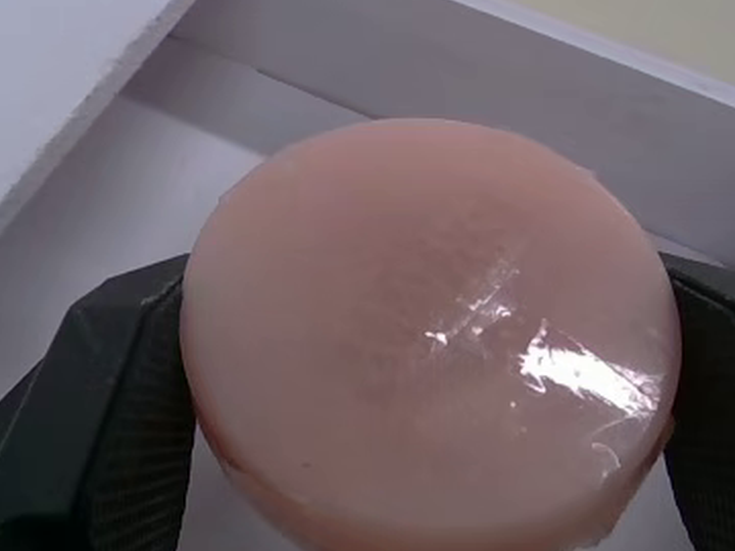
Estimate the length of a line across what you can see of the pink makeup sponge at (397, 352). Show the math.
Actual span: about 5.2 cm
Endpoints: (182, 352), (680, 352)
Apparent span = 680 - 182 = 498 px
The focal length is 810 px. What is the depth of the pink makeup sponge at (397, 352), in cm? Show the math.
Distance from the camera = focal length * actual span / apparent span = 810 * 5.2 / 498 = 8.5 cm
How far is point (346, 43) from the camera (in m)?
0.164
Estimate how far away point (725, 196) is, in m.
0.148
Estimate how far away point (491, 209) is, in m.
0.093
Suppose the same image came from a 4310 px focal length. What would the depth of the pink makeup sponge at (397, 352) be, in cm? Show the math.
Distance from the camera = focal length * actual span / apparent span = 4310 * 5.2 / 498 = 45.0 cm
